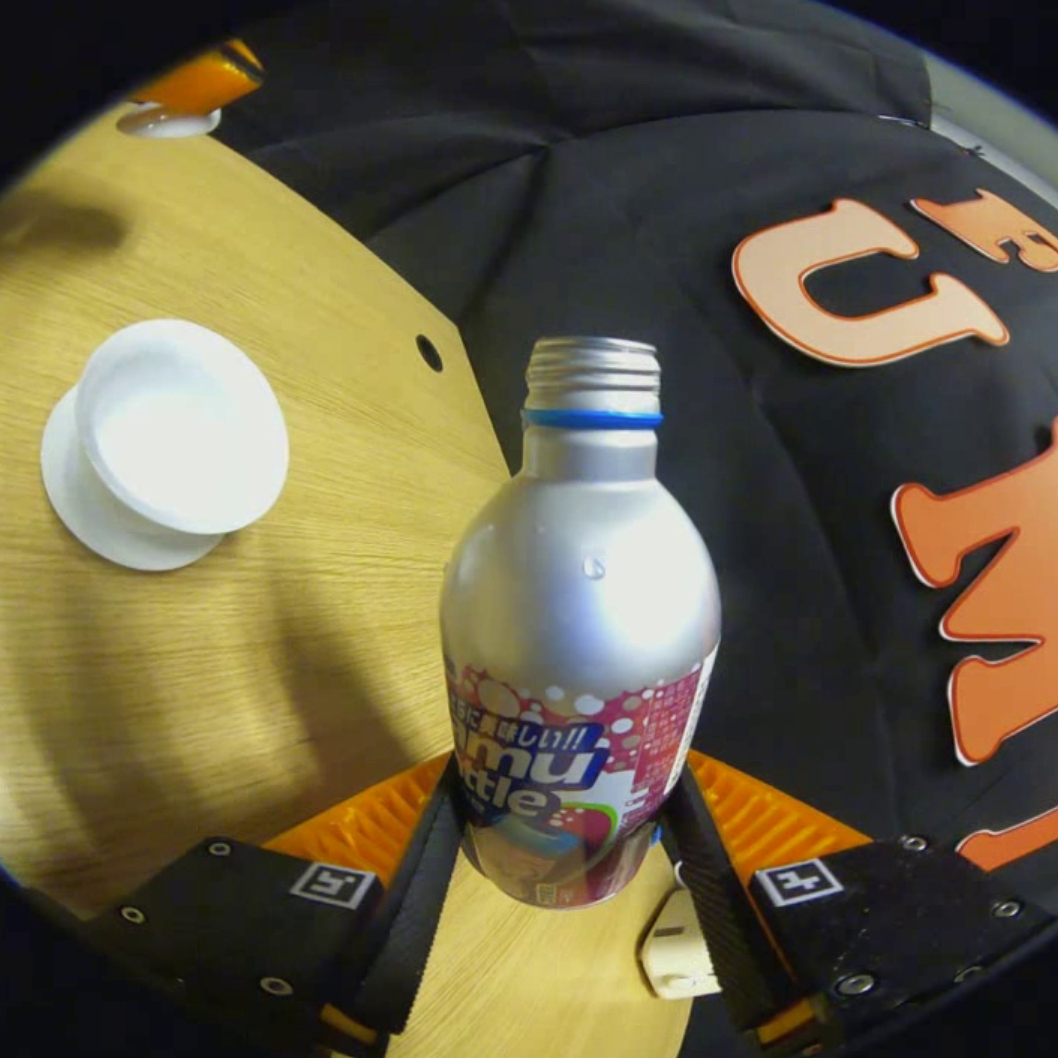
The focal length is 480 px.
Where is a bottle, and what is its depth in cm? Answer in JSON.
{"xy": [580, 580], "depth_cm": 7.9}
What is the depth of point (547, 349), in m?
0.08
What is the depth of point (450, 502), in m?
0.37
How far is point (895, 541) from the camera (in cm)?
35.6
